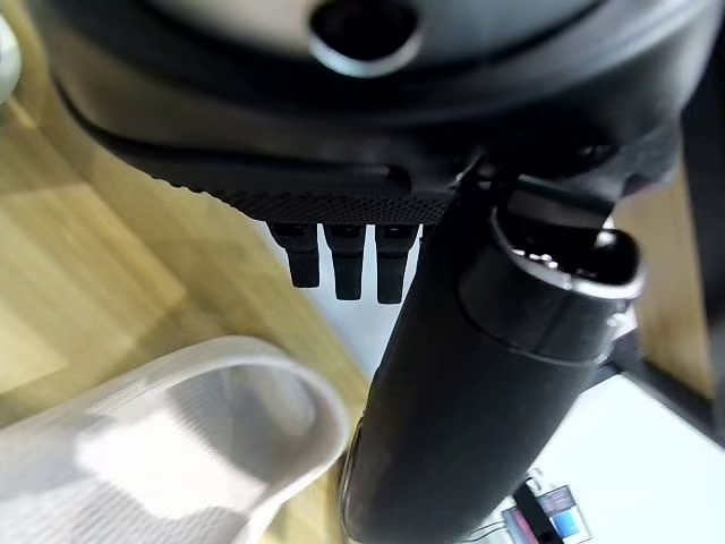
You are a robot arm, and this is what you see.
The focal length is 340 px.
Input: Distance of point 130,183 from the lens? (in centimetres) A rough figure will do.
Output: 20cm
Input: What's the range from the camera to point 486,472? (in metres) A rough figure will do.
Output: 0.06m
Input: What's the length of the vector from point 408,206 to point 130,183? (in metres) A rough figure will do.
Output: 0.20m
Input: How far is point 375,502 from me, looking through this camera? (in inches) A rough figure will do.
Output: 3in
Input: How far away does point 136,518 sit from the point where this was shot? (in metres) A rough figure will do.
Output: 0.11m
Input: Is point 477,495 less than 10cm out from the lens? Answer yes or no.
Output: yes
